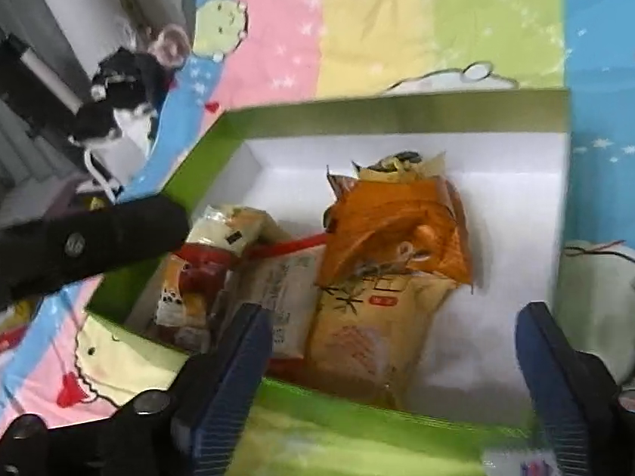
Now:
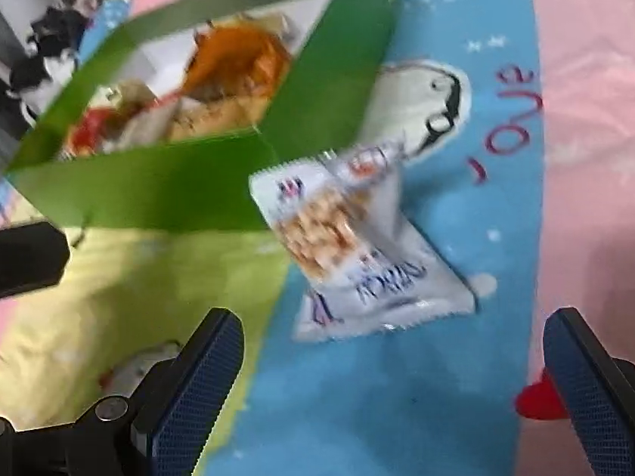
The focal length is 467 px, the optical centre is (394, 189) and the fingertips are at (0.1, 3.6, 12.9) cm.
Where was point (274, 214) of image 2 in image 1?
out of view
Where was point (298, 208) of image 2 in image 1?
out of view
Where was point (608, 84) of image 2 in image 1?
out of view
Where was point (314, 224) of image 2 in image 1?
out of view
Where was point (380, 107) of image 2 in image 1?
[579, 307]
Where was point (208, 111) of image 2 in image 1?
[373, 292]
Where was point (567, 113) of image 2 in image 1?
out of view
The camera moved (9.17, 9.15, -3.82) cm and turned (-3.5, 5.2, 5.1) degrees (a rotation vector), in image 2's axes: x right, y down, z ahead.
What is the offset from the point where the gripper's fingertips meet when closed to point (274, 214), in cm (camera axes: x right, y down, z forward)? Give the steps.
Same point in image 1: out of view, so can't triangulate
Estimated depth ≈ 18.8 cm
Right of the camera = (x - centre x) * depth / focal length = (274 - 394) * 18.8 / 467 = -4.8 cm
Down from the camera = (y - centre y) * depth / focal length = (214 - 189) * 18.8 / 467 = 1.0 cm
From the fingertips = (right, down, depth) - fingertips = (-4.8, 1.0, 18.8) - (0.1, 3.6, 12.9) = (-4.9, -2.6, 5.9) cm
Would closing now pinch that exact spot? no
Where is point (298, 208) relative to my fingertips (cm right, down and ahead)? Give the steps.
Same point in image 1: out of view, so can't triangulate
Estimated depth ≈ 18.2 cm
Right of the camera = (x - centre x) * depth / focal length = (298 - 394) * 18.2 / 467 = -3.7 cm
Down from the camera = (y - centre y) * depth / focal length = (208 - 189) * 18.2 / 467 = 0.7 cm
From the fingertips = (right, down, depth) - fingertips = (-3.7, 0.7, 18.2) - (0.1, 3.6, 12.9) = (-3.8, -2.9, 5.3) cm
Would closing now pinch that exact spot? no
